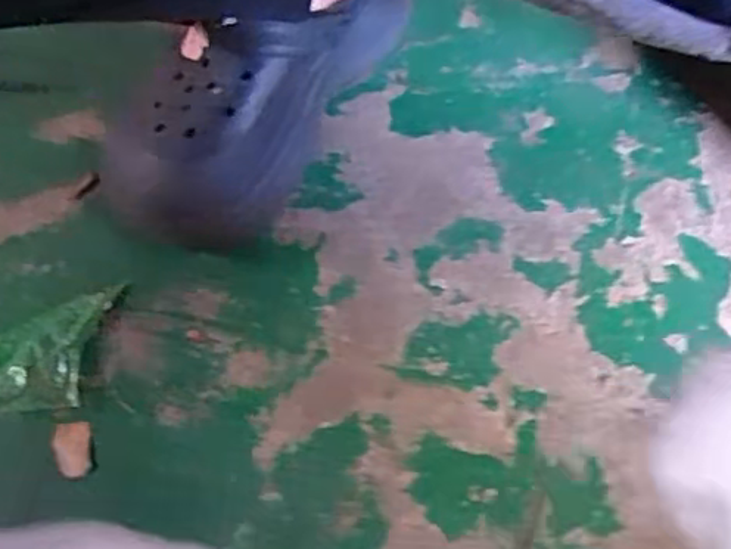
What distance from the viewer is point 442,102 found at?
59.9cm

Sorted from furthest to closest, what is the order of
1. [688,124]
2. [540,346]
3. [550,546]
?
[688,124]
[540,346]
[550,546]

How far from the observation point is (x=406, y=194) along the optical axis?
573 millimetres

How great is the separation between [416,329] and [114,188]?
8.49 inches

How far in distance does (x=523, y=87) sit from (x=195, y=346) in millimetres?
283

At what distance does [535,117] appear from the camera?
587mm

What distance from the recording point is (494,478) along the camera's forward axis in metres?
0.490

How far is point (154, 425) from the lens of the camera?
1.684 feet

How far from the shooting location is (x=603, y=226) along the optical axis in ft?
1.801

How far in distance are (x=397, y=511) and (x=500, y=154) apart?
241 mm

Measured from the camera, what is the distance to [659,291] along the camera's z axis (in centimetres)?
53.2

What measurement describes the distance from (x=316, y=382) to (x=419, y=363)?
0.062 meters

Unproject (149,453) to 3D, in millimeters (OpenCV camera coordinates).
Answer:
(-124, 103, 506)

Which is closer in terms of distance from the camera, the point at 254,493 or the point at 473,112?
the point at 254,493

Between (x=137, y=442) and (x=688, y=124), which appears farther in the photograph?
(x=688, y=124)

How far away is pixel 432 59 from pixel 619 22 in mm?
354

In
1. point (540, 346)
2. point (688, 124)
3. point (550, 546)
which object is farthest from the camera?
point (688, 124)

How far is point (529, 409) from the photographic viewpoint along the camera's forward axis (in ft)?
1.654

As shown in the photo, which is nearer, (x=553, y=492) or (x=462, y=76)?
(x=553, y=492)

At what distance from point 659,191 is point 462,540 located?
25.4 cm

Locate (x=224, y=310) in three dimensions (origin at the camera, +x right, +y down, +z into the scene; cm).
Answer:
(-8.6, 2.2, 53.8)

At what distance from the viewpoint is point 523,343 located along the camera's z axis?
522 millimetres

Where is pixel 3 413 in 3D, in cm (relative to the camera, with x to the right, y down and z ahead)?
(-21.3, 8.2, 52.0)
